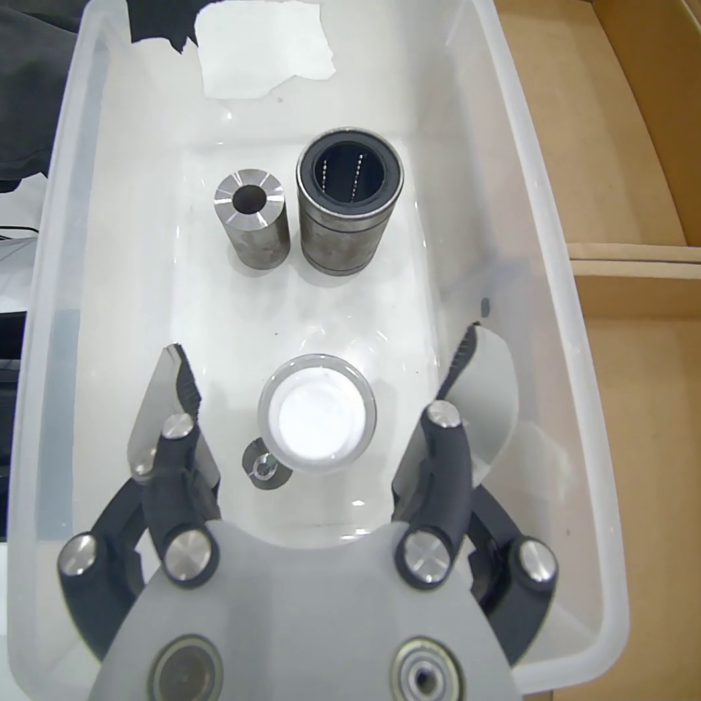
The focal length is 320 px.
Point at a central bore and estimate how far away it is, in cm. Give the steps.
Position in the image: (248, 198)
Endpoints: (232, 199), (266, 199)
Apparent size = 266 - 232 = 34 px
Physical size: about 1.8 cm
Depth = focal length * physical size / apparent size = 320 * 1.8 / 34 = 16.9 cm
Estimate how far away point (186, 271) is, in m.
0.212
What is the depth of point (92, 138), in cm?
13.3
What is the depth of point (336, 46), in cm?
17.0
